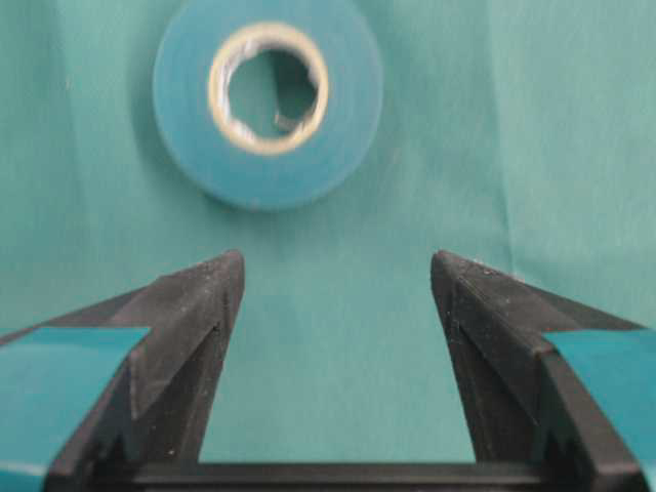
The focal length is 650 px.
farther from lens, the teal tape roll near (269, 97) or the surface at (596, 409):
the teal tape roll near (269, 97)
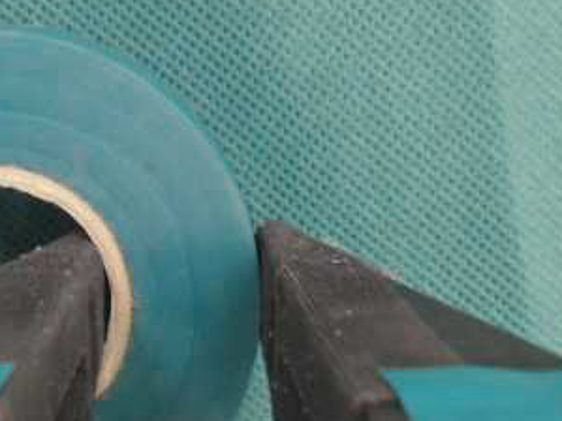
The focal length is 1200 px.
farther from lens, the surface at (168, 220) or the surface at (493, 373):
the surface at (168, 220)
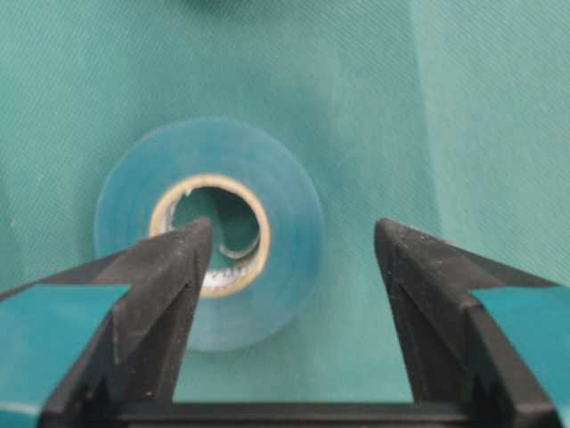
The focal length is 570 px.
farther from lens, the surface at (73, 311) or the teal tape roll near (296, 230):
the teal tape roll near (296, 230)
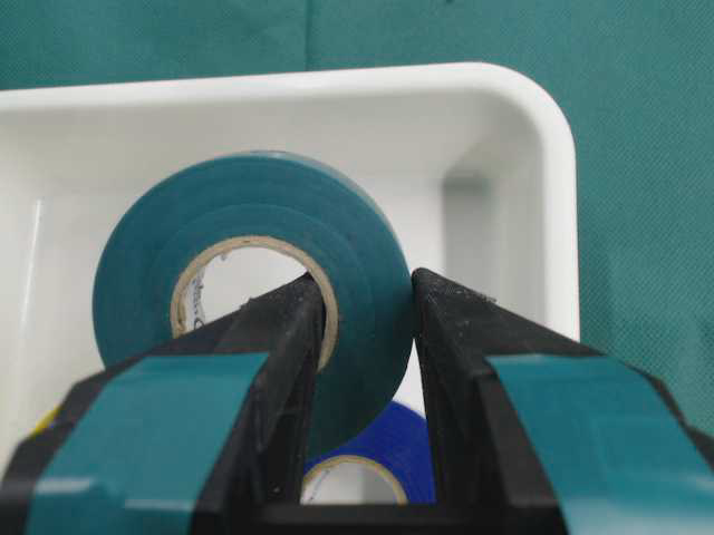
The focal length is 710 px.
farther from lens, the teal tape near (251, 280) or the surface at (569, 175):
the teal tape near (251, 280)
